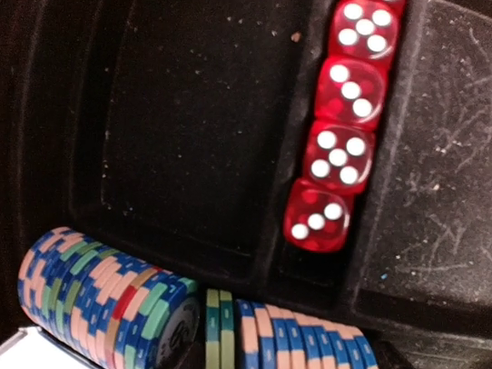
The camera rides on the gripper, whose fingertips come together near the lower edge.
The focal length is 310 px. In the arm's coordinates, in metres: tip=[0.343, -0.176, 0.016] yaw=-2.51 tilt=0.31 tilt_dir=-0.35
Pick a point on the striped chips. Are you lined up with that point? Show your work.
Striped chips: at (298, 364)
Where the gripper would land: (291, 343)
Gap right in the picture ≈ 0.007 m
Gap up in the picture ≈ 0.017 m, ignoring height (the point only appears below the landing spot because of the viewpoint)
Picture right, in the arm's axes = (cos(yaw), sin(yaw)) = (cos(-2.51), sin(-2.51)) = (-0.807, -0.590)
Picture up, in the arm's axes = (-sin(yaw), cos(yaw)) = (0.590, -0.807)
Move = gap right × picture right + gap up × picture up = 0.007 × (-0.807, -0.590) + 0.017 × (0.590, -0.807) = (0.004, -0.018) m
Goal = tip + move = (0.343, -0.176) + (0.004, -0.018) = (0.347, -0.194) m
Distance to move = √(0.004² + (-0.018)²) = 0.018 m
Lined up (within 0.02 m)? 0.018 < 0.02, so yes
